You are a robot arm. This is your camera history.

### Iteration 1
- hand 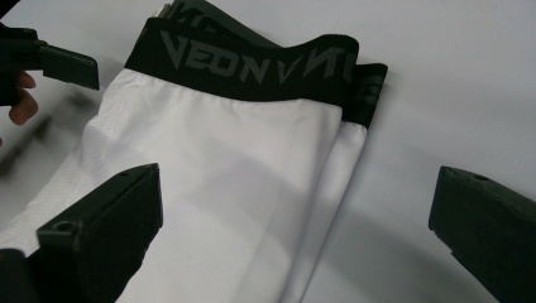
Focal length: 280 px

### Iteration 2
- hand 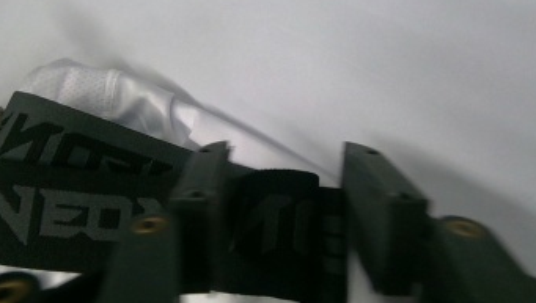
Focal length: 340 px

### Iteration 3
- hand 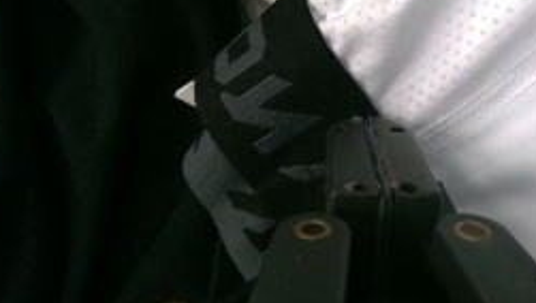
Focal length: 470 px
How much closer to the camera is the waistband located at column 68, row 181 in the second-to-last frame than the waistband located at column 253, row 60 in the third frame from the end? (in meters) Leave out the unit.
0.038
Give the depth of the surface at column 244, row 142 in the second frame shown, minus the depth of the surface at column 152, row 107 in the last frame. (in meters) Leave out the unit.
-0.103
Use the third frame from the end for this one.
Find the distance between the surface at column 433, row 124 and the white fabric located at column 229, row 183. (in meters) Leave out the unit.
0.107
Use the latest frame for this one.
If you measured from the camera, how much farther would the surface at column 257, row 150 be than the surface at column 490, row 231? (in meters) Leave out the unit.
0.062
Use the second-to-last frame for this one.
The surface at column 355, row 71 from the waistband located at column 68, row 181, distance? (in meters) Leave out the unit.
0.115
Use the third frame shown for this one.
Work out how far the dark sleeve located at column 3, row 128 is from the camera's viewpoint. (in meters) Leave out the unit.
0.238
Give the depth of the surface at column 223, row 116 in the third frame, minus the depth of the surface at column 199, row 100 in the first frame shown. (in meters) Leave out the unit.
-0.033
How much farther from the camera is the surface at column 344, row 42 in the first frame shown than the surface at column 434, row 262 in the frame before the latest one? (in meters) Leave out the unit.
0.068
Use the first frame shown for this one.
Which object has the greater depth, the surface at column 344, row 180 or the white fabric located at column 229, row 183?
white fabric located at column 229, row 183
